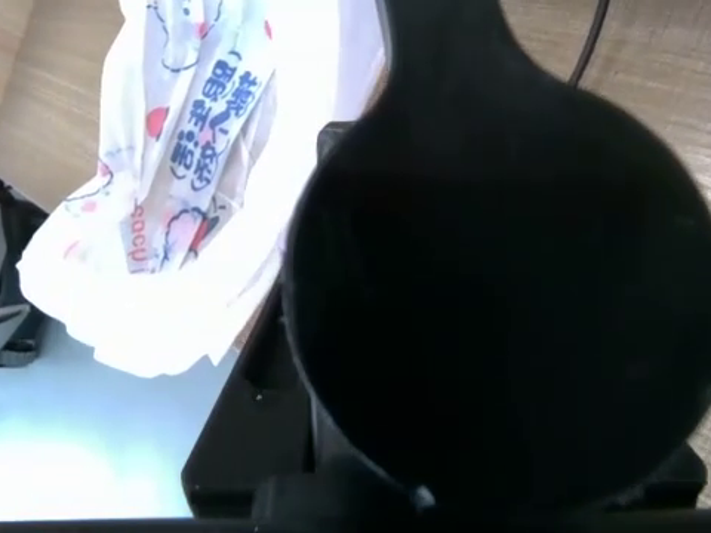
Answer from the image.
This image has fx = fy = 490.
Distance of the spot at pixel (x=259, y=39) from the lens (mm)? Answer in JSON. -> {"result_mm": 376}
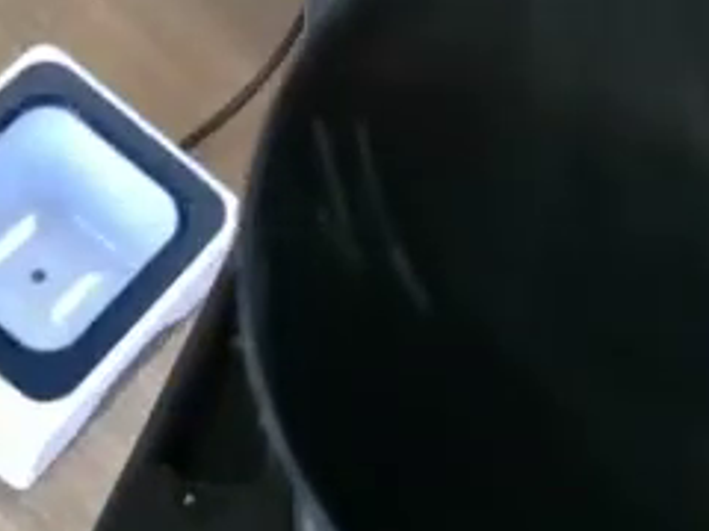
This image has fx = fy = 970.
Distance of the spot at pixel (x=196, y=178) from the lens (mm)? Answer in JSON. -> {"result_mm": 331}
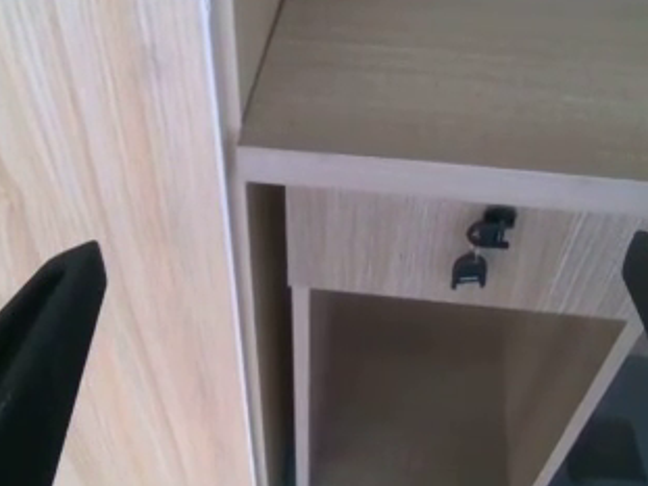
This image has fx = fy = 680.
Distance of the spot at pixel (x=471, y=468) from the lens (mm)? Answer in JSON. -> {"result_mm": 927}
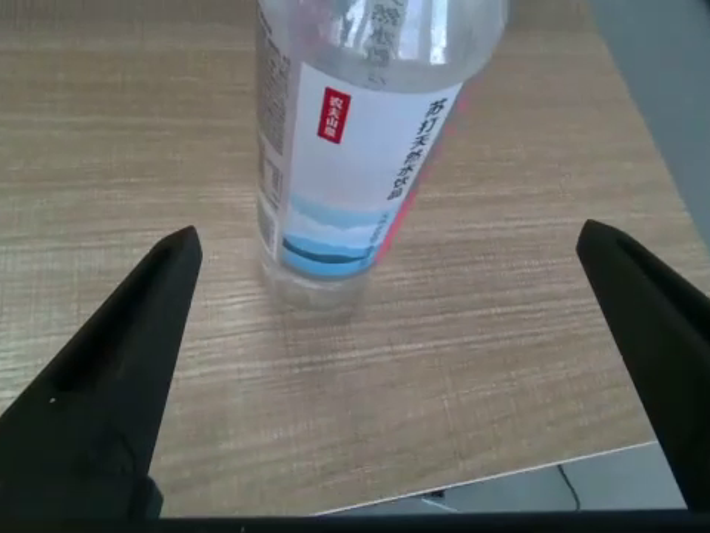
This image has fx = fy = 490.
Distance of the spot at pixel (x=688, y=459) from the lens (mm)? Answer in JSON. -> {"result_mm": 82}
